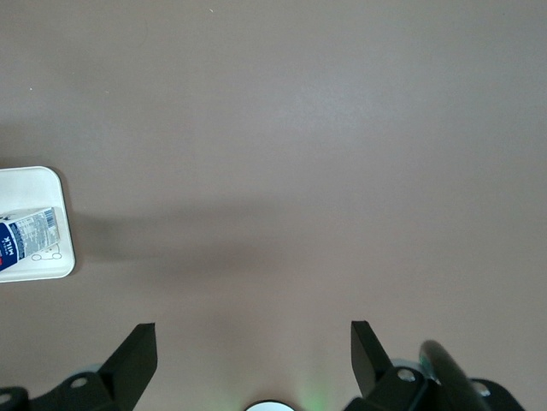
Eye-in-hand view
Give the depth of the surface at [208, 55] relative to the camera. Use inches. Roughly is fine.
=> Estimated at 23 inches.
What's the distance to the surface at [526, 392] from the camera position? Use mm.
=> I'd estimate 706 millimeters.
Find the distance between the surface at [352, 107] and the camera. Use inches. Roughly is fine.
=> About 24 inches from the camera.
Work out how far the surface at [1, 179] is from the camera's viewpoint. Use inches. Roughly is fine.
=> 25 inches.
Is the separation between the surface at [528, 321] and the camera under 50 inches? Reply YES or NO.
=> YES
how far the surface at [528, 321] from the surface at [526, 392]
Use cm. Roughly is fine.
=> Looks like 17 centimeters.
